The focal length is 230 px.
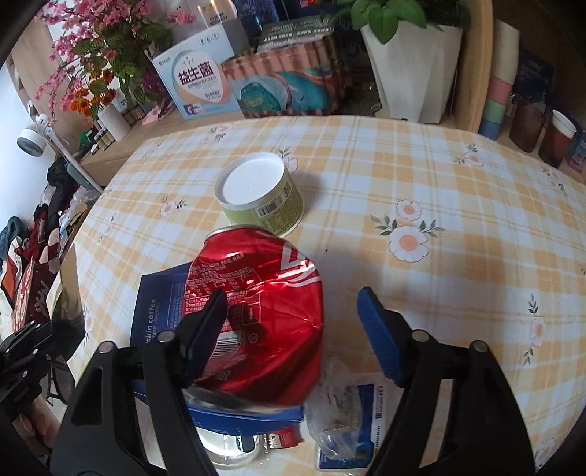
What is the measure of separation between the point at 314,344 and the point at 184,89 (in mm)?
654

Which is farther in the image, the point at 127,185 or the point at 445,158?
the point at 127,185

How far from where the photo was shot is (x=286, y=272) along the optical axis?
11.1 centimetres

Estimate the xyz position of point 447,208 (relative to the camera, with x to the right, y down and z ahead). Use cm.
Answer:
(16.0, -2.7, 19.4)

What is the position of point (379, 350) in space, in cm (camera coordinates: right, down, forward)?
(3.4, 4.6, 7.7)

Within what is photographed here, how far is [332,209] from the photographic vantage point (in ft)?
0.742

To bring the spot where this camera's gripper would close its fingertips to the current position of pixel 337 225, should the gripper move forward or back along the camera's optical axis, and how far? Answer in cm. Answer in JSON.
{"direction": "forward", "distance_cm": 8.6}

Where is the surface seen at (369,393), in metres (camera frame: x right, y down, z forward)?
(0.047, 0.099, 0.110)

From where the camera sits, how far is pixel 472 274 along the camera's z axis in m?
0.153

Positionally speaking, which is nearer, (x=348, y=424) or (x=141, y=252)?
(x=348, y=424)

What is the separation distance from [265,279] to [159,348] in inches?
2.42

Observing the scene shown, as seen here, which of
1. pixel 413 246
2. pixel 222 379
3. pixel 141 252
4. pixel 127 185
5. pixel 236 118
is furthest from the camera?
pixel 236 118

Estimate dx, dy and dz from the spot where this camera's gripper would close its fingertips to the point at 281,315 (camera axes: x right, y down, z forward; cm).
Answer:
(-0.7, 0.1, -2.8)

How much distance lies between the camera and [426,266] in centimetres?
17.1

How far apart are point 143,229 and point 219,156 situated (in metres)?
0.166

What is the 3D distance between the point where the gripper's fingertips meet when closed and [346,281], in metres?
0.069

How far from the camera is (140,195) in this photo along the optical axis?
0.345m

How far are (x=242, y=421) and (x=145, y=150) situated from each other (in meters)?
0.610

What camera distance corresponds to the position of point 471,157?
0.731 feet

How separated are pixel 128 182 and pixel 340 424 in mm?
551

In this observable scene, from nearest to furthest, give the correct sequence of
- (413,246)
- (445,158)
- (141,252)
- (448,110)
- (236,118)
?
(413,246) → (445,158) → (141,252) → (448,110) → (236,118)

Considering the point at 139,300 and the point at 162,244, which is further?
the point at 162,244

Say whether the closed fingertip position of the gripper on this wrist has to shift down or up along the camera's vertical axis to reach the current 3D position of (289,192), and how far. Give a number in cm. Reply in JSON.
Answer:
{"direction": "up", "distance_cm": 7.5}

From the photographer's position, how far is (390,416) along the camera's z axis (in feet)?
0.321

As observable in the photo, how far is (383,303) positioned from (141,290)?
8.44 inches

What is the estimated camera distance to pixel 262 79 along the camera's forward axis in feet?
1.060

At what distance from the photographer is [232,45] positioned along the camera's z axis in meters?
0.334
